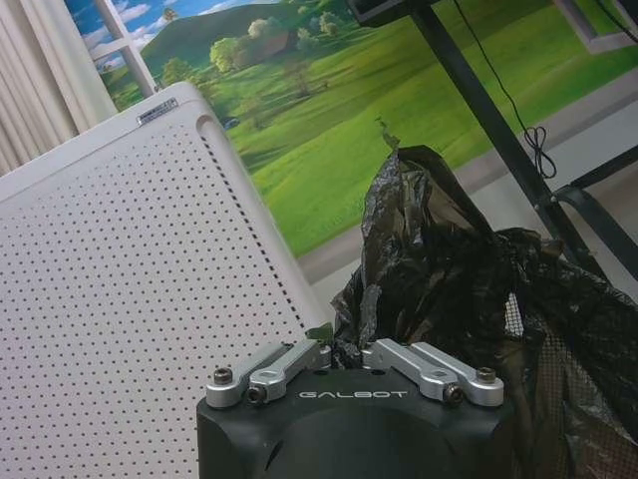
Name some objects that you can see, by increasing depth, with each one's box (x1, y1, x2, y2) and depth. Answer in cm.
1. white perforated panel: [0, 111, 320, 479]; 60.7 cm
2. black metal stand: [555, 186, 638, 280]; 81.8 cm
3. black metal stand: [411, 1, 606, 277]; 99.2 cm
4. beige curtain: [0, 0, 117, 176]; 107.7 cm
5. black cable: [454, 0, 557, 179]; 110.8 cm

